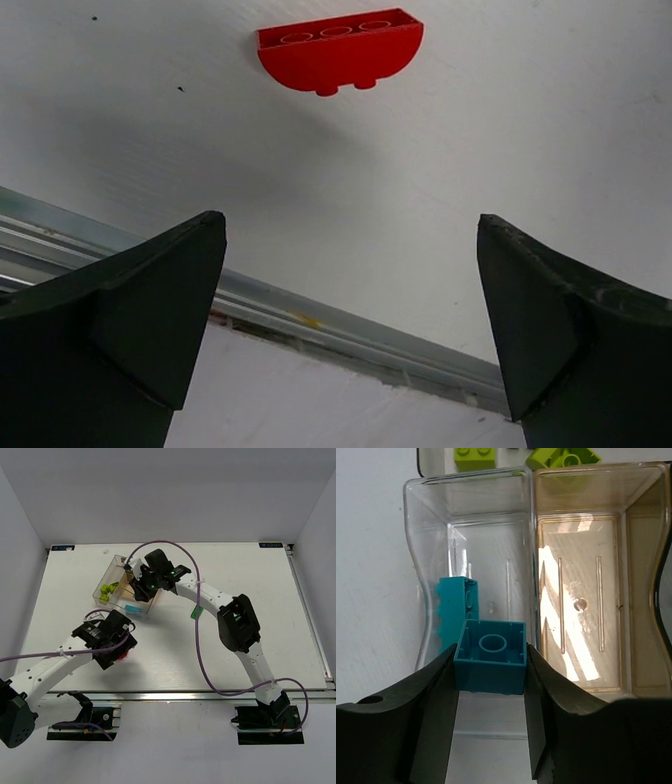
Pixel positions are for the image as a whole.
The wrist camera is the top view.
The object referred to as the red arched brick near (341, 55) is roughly 6.1 cm long.
